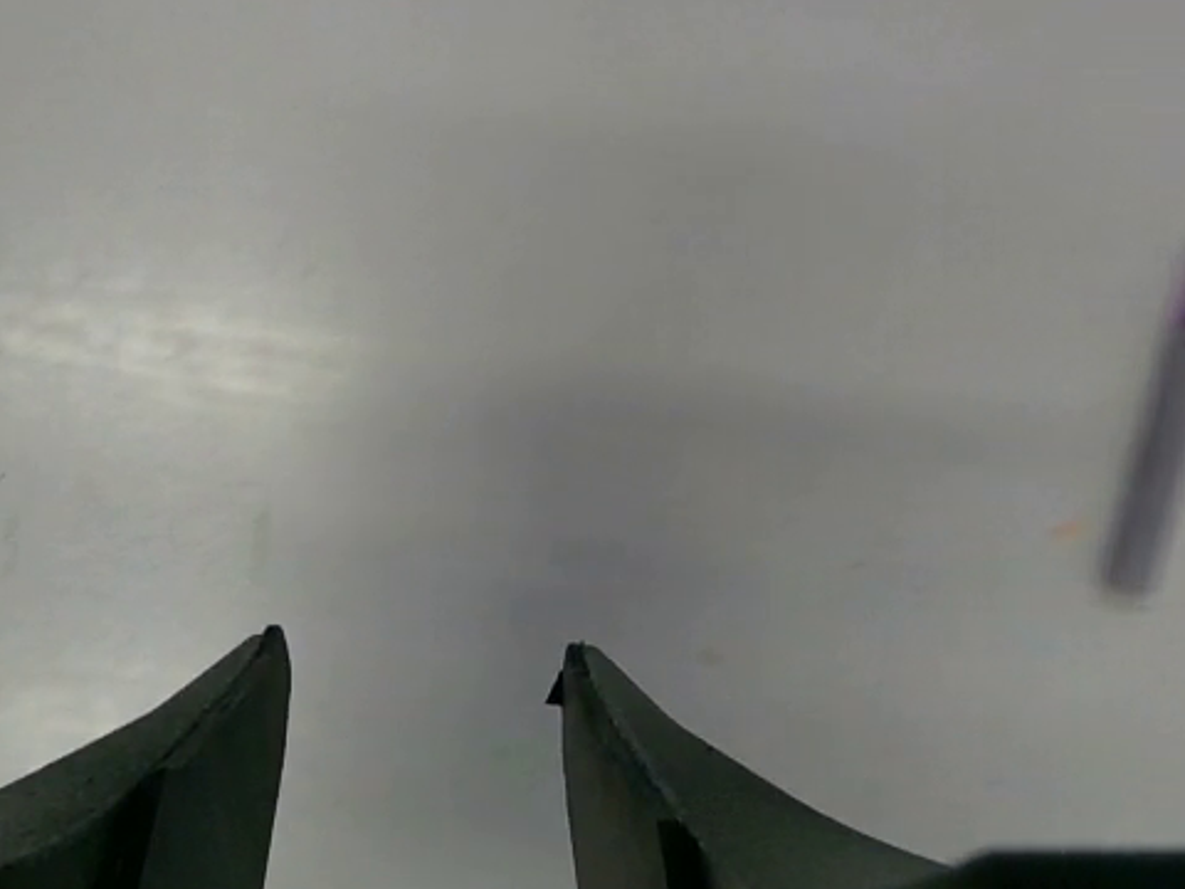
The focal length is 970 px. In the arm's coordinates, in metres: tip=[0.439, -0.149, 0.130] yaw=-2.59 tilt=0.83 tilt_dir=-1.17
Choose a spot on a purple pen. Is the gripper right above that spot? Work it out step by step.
Purple pen: at (1173, 393)
Where the gripper would land: (378, 586)
Gap right in the picture ≈ 0.229 m
Gap up in the picture ≈ 0.057 m
Picture right, in the arm's axes = (cos(yaw), sin(yaw)) = (cos(-2.59), sin(-2.59)) = (-0.852, -0.524)
Picture up, in the arm's axes = (-sin(yaw), cos(yaw)) = (0.524, -0.852)
Move = gap right * picture right + gap up * picture up = 0.229 * (-0.852, -0.524) + 0.057 * (0.524, -0.852) = (-0.165, -0.169) m
New position = tip + move = (0.439, -0.149) + (-0.165, -0.169) = (0.274, -0.318) m
Length of the move = sqrt((-0.165)^2 + (-0.169)^2) = 0.236 m
Lined up (within 0.02 m)? 0.236 >= 0.02, so no
